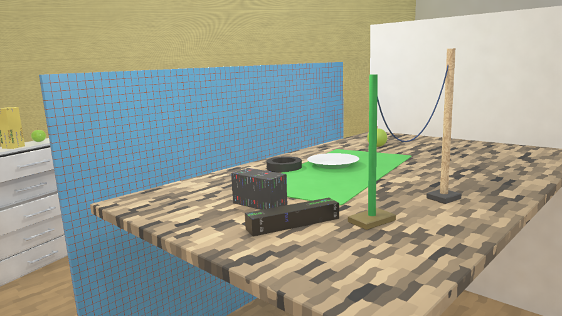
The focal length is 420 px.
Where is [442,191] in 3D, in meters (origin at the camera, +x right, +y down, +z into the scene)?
(0.381, 0.079, 0.997)

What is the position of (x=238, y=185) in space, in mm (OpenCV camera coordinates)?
(-103, 65, 1010)

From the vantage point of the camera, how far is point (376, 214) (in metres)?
0.881

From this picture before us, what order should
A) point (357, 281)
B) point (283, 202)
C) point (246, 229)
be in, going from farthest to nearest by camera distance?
point (283, 202)
point (246, 229)
point (357, 281)

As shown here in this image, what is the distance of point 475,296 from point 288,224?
4.282 feet

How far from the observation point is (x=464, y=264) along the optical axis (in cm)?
68.9

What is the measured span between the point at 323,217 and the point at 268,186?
0.146 m

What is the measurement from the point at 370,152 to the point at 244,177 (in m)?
0.307

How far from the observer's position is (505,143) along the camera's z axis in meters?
1.601

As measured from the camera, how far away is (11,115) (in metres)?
2.035

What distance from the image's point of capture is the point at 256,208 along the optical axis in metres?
0.987

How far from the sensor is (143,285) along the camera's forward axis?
1414mm

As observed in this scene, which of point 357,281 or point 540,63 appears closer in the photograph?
point 357,281

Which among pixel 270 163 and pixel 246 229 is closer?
pixel 246 229

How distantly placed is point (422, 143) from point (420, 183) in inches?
22.69

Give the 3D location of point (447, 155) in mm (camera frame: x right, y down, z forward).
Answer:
(385, -5, 976)

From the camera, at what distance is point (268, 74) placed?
1.713 m

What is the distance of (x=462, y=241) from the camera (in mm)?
775

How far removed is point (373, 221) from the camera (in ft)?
2.783

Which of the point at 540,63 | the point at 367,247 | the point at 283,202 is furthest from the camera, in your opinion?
the point at 540,63

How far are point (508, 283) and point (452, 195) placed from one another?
97.7 cm

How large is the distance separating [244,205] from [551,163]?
0.964 metres

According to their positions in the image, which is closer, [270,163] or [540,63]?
[270,163]
